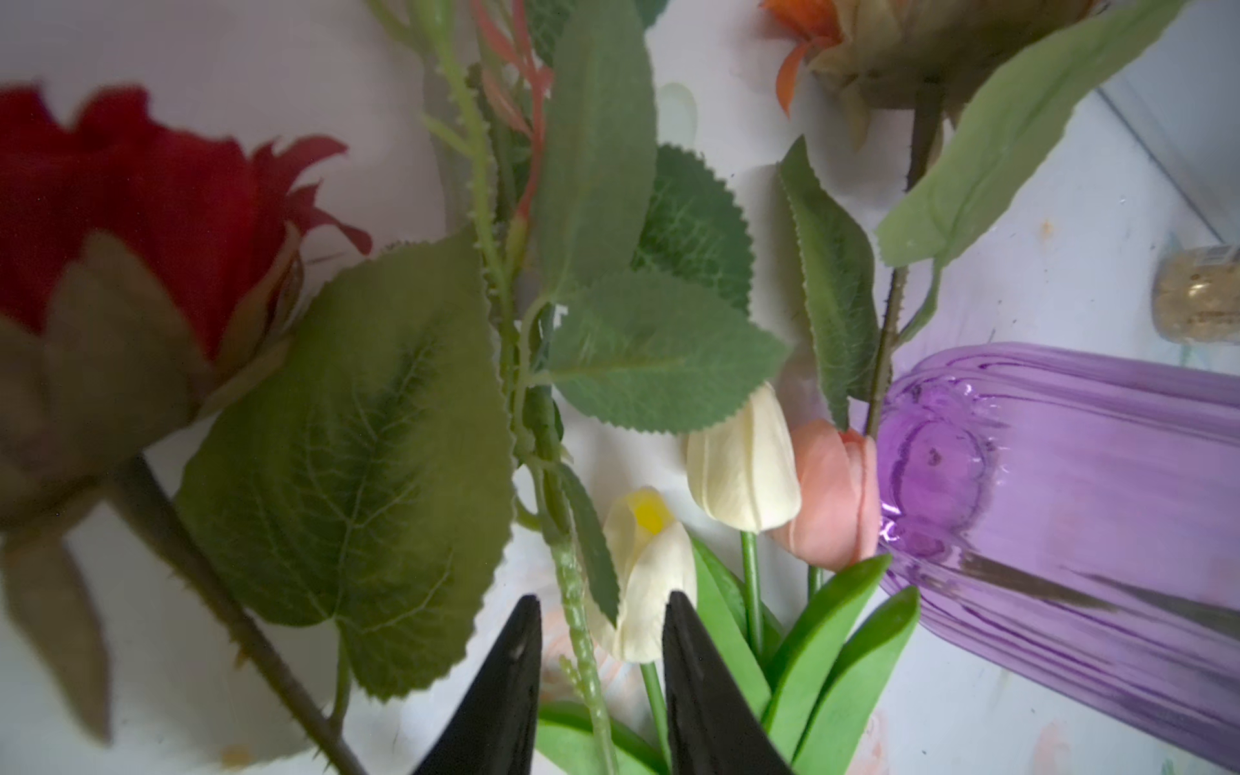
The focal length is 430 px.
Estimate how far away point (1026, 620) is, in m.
0.137
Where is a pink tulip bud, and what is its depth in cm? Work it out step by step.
Location: (835, 490)
Endpoints: (817, 566), (848, 432)
Span in the image = √((848 - 817)² + (566 - 432)²) = 138 px
Actual span ≈ 4.1 cm
Depth = focal length · actual span / span in the image = 430 · 4.1 / 138 = 12.8 cm
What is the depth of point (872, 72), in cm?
12.4
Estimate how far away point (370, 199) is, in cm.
11.0
